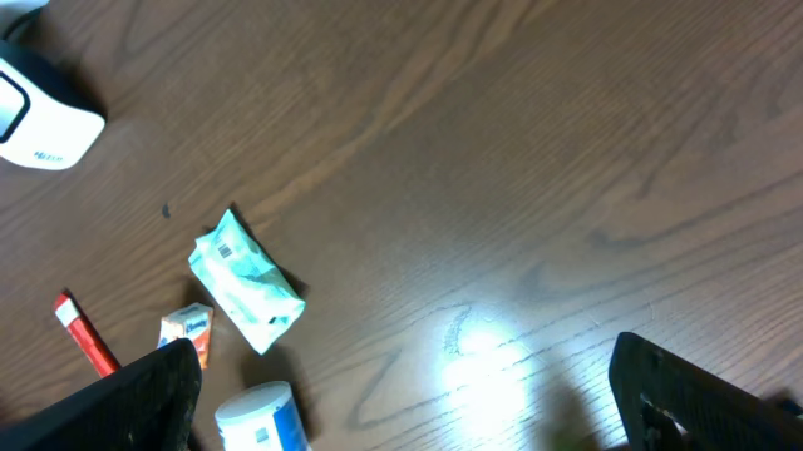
<question>How far does the packet located at (244, 281) sit from the gripper fingertips? I need it in cm.</question>
<answer>35.2 cm</answer>
